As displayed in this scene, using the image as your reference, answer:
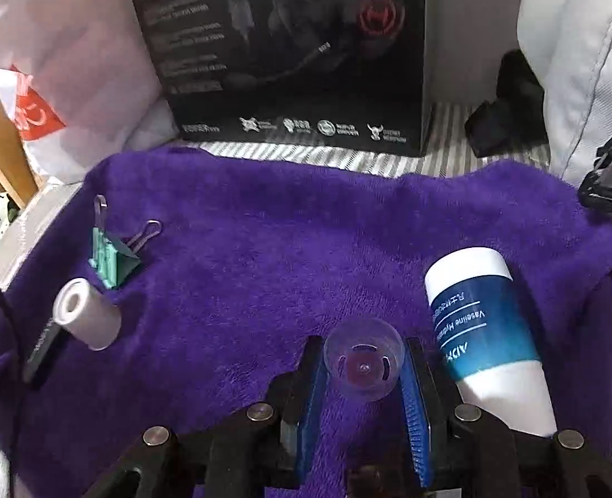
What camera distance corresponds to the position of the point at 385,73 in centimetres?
18.1

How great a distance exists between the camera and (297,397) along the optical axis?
0.085m

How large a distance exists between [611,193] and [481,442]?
0.332ft

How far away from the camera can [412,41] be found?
158mm

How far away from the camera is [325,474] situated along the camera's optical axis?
4.36 inches

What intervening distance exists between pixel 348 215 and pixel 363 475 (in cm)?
11.6

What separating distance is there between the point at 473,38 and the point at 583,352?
0.790ft

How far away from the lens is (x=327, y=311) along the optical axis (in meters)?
0.155

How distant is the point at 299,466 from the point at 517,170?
0.508ft

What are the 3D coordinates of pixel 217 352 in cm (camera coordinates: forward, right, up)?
(15.4, -4.3, -4.8)

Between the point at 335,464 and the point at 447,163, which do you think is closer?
the point at 335,464

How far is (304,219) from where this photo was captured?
0.179 m

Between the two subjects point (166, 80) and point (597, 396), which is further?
point (166, 80)

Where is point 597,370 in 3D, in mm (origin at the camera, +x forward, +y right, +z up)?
(84, 102, -44)

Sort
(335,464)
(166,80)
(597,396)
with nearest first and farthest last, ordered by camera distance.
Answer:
(597,396) → (335,464) → (166,80)

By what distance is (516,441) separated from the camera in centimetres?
6.2

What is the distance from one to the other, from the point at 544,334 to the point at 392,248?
0.082 metres

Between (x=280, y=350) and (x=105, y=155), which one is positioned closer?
(x=280, y=350)

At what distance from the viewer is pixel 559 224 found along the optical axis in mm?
116

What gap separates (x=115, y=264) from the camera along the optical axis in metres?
0.185

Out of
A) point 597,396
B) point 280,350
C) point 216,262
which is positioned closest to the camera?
point 597,396

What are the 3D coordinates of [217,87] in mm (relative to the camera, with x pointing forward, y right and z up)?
(232, -70, 120)

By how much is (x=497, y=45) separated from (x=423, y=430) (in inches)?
10.82
